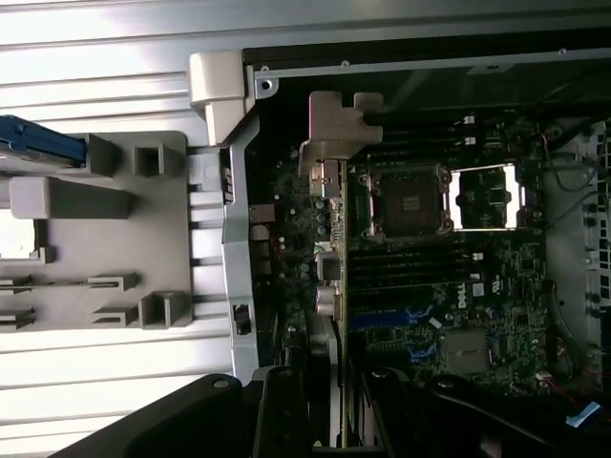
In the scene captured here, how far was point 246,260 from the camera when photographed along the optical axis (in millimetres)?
236

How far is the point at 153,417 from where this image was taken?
0.083 metres

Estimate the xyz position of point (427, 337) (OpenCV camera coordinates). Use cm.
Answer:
(12.9, 10.9, 39.3)

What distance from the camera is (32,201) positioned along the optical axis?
9.98 inches

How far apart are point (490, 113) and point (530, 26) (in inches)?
4.24

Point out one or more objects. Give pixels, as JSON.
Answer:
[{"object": "gpu", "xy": [340, 277]}]

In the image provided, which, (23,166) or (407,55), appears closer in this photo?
(407,55)

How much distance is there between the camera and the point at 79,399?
408 millimetres

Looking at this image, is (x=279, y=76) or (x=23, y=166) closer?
(x=279, y=76)

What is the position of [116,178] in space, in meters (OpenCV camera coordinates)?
(-0.197, -0.057, 0.391)

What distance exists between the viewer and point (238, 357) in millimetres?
238

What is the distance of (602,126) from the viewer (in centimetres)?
38.5

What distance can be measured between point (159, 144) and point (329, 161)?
0.263 meters

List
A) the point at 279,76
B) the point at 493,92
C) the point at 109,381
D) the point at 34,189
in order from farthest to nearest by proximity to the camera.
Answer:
the point at 109,381 → the point at 493,92 → the point at 34,189 → the point at 279,76

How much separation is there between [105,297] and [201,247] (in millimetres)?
115

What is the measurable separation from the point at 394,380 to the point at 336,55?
197 mm

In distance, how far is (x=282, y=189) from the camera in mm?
383

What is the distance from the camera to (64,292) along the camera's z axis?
0.395m
